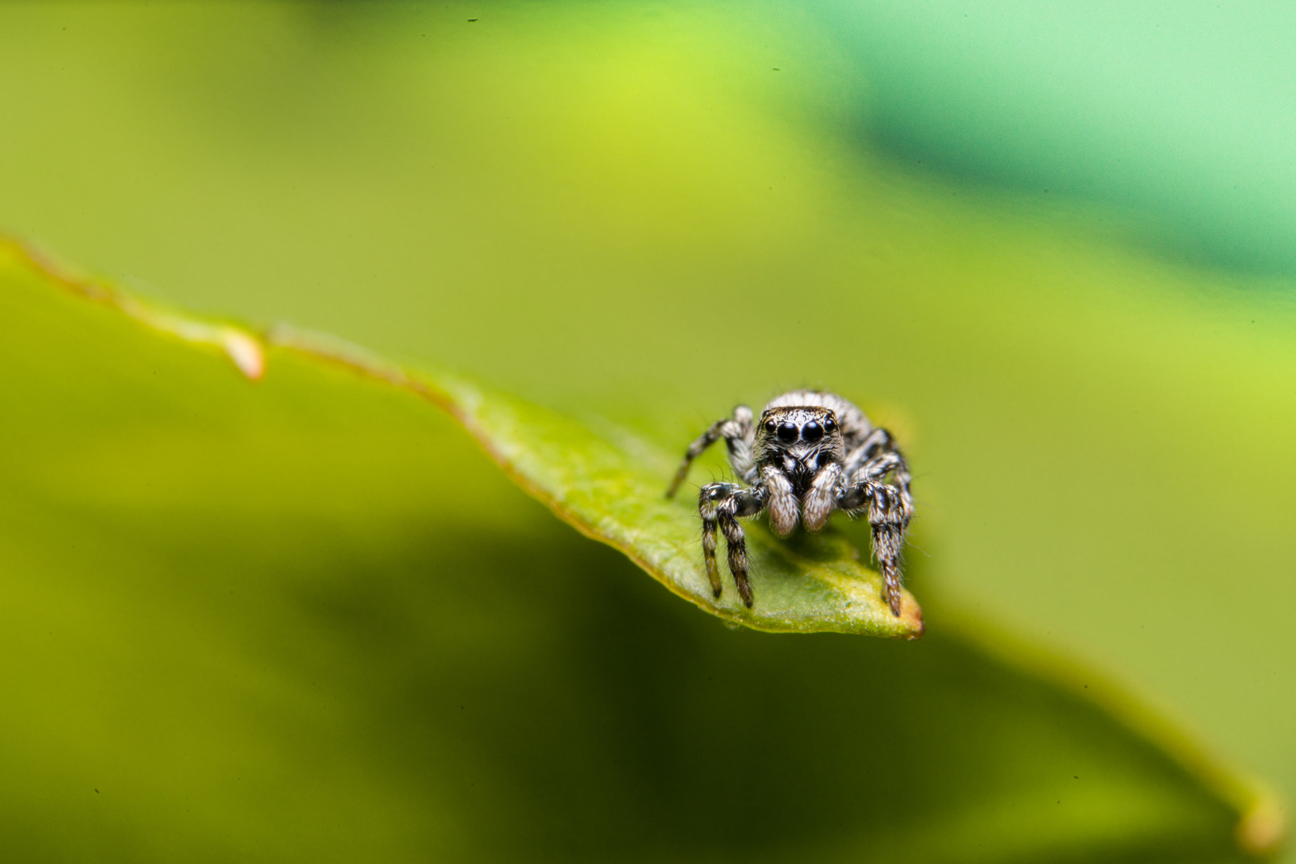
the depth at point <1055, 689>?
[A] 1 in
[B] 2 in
A
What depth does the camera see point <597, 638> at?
1 in.
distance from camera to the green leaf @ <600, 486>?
1 in.
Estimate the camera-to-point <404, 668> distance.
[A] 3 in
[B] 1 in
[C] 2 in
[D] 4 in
B
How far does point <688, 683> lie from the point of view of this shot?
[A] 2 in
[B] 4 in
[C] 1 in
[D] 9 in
C
